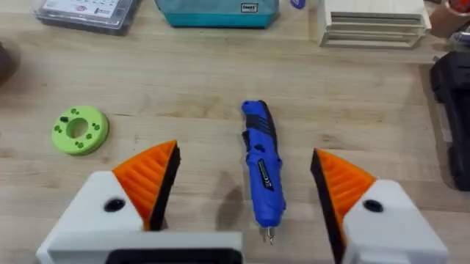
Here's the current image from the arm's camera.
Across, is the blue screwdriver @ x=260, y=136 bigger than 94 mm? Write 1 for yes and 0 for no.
0
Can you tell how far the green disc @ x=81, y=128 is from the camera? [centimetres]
Approx. 47.6 cm
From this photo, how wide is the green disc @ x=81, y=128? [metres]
Approx. 0.094 m
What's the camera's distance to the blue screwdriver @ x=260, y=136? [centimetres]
Approx. 43.0 cm
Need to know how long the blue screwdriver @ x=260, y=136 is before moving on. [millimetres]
Approx. 206 mm
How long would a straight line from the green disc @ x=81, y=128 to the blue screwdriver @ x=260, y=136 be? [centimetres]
Approx. 31.7 cm
